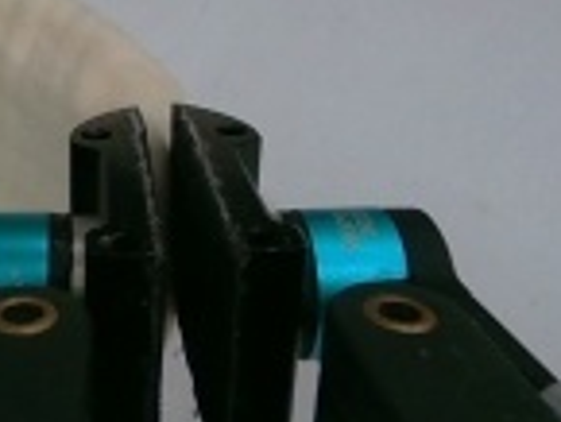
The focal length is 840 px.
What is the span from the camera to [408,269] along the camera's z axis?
0.09m

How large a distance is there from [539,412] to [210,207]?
0.119ft

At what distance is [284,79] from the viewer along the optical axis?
22.0 centimetres

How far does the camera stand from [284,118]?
214mm

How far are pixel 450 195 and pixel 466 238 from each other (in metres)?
0.01

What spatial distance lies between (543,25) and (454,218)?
0.202 ft

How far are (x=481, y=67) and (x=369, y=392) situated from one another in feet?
0.55

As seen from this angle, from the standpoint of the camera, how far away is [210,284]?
0.286 feet

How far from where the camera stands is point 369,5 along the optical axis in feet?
0.76

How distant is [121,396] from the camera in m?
0.08

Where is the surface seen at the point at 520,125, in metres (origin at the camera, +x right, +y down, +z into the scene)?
(0.054, -0.020, 0.214)

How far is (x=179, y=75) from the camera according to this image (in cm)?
22.1

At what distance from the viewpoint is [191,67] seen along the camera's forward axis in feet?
0.73

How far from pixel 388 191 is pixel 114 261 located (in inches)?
5.24

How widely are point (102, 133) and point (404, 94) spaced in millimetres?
124

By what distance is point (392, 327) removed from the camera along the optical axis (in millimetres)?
73

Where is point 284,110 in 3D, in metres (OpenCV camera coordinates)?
(0.000, -0.025, 0.216)

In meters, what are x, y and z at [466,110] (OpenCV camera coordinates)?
(0.043, -0.025, 0.216)
